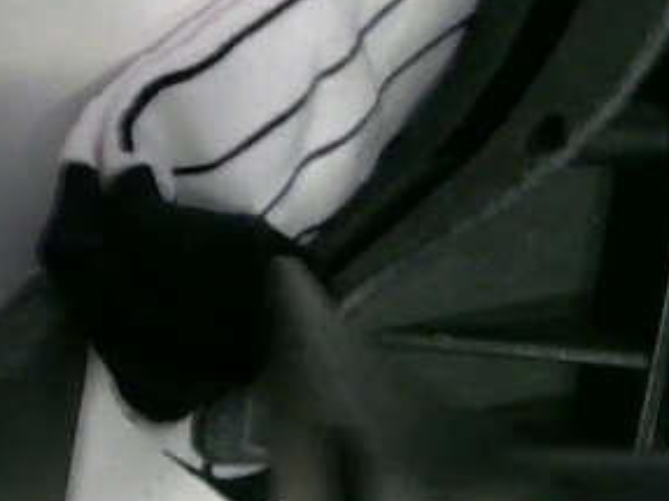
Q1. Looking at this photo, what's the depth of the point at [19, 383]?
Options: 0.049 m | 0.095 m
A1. 0.095 m

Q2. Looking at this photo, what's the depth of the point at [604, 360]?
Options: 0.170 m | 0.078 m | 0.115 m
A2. 0.170 m

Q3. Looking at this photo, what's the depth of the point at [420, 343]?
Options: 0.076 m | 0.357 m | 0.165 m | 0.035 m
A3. 0.165 m

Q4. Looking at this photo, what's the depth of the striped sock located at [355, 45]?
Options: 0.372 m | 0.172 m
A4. 0.172 m

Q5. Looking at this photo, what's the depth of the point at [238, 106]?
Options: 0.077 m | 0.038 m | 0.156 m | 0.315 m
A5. 0.156 m

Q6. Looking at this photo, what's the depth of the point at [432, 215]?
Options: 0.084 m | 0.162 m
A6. 0.162 m

